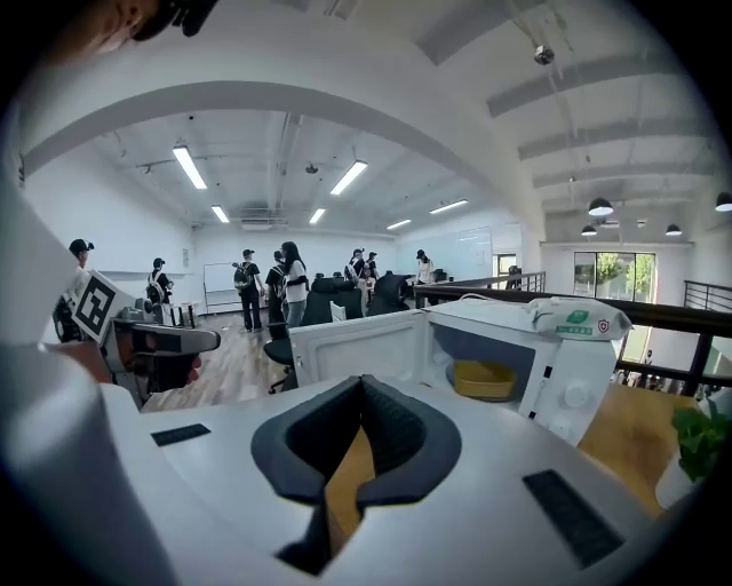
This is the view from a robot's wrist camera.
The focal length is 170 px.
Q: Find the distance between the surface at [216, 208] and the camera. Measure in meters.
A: Around 3.177 meters
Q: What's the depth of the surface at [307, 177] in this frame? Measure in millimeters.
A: Around 3727 millimeters
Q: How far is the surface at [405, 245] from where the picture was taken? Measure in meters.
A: Around 6.032 meters
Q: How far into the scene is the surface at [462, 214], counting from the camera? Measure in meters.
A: Around 4.449 meters
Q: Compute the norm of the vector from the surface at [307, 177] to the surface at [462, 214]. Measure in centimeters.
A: Around 438.7 centimeters
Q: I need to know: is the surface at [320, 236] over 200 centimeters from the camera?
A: Yes
